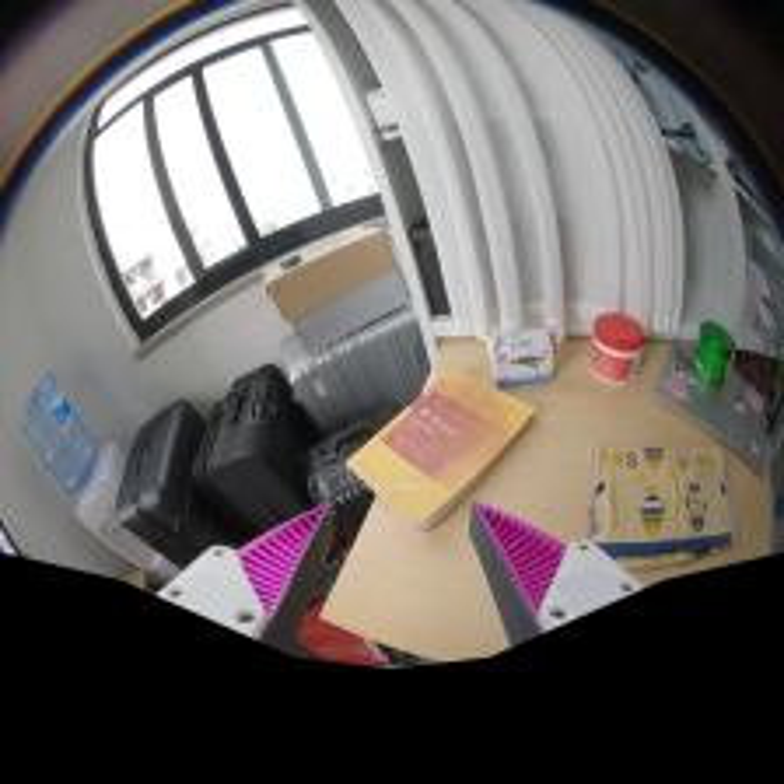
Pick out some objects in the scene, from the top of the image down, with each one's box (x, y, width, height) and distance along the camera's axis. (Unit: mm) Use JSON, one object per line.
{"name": "cardboard box", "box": [266, 228, 130, 94], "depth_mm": 711}
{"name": "silver suitcase", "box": [280, 308, 150, 130], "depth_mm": 866}
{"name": "red plastic jar", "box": [592, 312, 52, 73], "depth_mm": 365}
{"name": "white small box", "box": [490, 329, 63, 59], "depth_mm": 442}
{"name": "black suitcase", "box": [192, 364, 123, 172], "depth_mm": 645}
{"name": "yellow book", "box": [346, 371, 190, 157], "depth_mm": 407}
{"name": "black suitcase", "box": [116, 399, 129, 168], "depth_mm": 548}
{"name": "black suitcase", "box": [304, 410, 92, 136], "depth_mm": 733}

